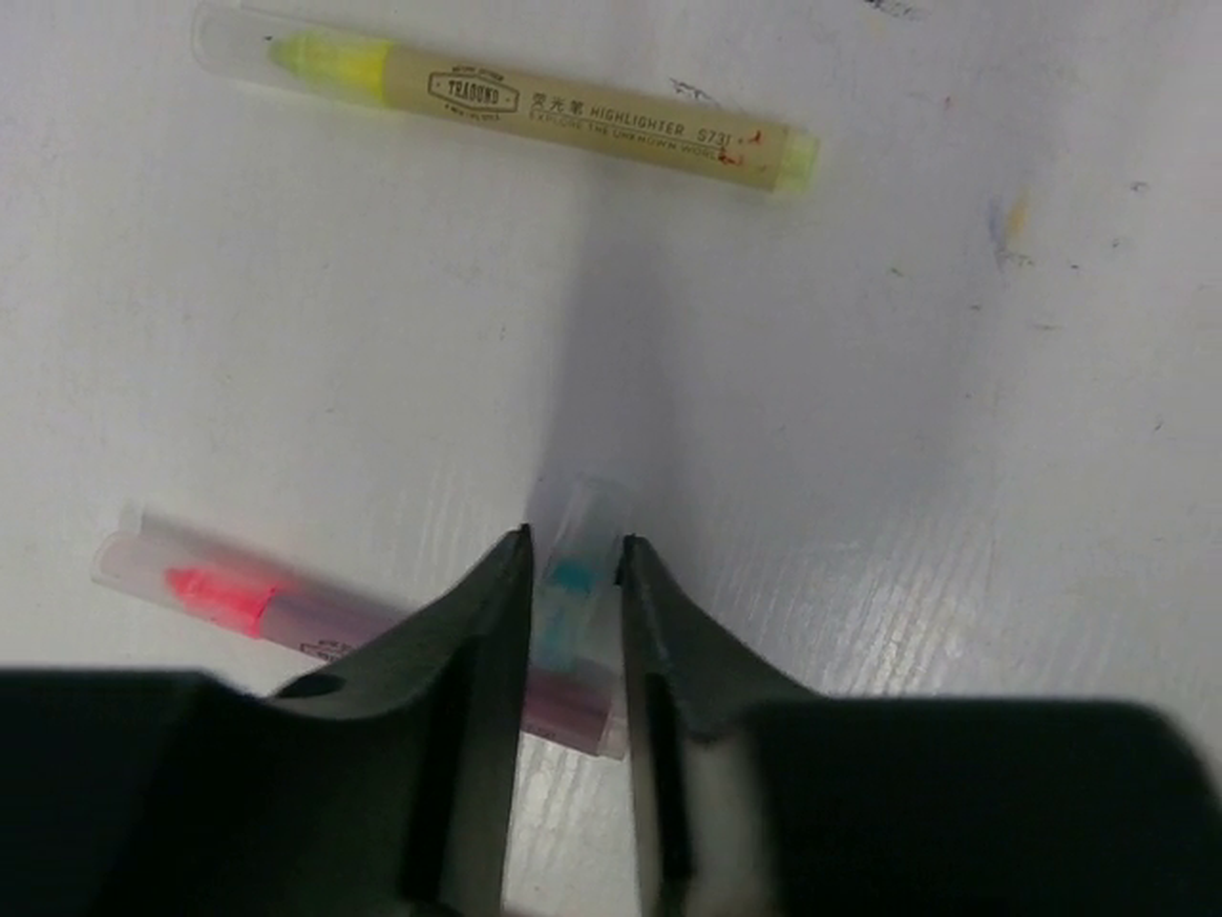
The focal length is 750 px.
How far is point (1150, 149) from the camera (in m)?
0.129
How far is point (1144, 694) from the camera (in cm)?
14.2
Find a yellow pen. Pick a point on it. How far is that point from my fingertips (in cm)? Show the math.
Where the fingertips would meet: pixel (578, 552), depth ~ 14.9 cm
Yellow pen: pixel (264, 48), depth ~ 14.7 cm
Ahead = object depth - fingertip depth = 14.7 - 14.9 = -0.2 cm
Right of the fingertips ~ -6.2 cm
Down from the fingertips ~ -10.0 cm
Distance = sqrt(ahead**2 + right**2 + down**2) = sqrt((-0.2)**2 + (-6.2)**2 + (-10.0)**2) = 11.8 cm
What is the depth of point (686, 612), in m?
0.105
